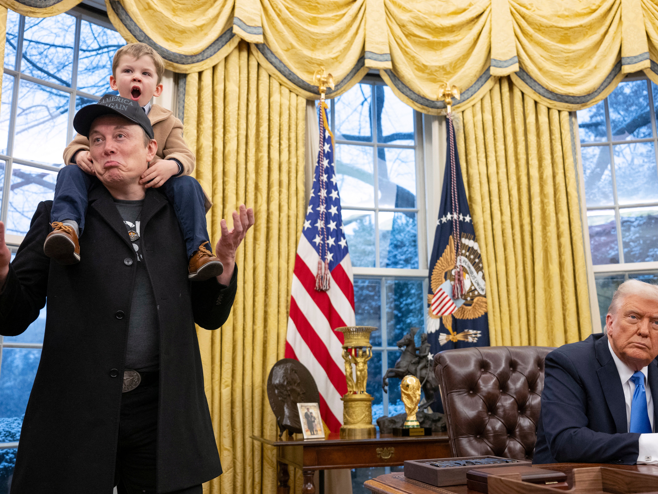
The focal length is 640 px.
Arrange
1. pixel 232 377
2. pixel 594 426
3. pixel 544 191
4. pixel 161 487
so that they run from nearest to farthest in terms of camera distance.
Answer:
pixel 161 487 → pixel 594 426 → pixel 232 377 → pixel 544 191

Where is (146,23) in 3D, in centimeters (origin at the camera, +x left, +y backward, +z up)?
(99, -356, 121)

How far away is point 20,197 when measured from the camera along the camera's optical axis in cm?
326

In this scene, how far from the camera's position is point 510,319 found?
3.91 m

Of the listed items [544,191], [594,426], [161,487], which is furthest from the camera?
[544,191]

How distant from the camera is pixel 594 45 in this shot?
4217 millimetres

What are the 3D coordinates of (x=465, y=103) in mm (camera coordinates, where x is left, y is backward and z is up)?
(-901, -4186, 941)

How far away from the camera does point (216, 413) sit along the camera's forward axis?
11.1 feet

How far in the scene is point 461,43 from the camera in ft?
13.9

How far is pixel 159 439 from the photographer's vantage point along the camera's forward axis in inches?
53.7

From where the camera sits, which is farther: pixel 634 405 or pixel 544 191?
pixel 544 191

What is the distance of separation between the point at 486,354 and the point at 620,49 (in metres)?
2.84

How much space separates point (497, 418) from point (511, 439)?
0.30 feet

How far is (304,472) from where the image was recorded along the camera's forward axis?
2947 millimetres

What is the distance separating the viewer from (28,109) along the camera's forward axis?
337cm

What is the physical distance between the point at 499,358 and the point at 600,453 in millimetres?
864

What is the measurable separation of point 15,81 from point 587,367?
9.95 ft

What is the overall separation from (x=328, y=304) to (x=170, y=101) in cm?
147

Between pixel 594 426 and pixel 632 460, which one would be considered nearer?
pixel 632 460

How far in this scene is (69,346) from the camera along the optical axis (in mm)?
1388

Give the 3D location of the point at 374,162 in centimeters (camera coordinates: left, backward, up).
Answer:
(-31, -436, 58)

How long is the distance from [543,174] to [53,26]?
9.97 ft

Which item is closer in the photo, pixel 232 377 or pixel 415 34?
pixel 232 377
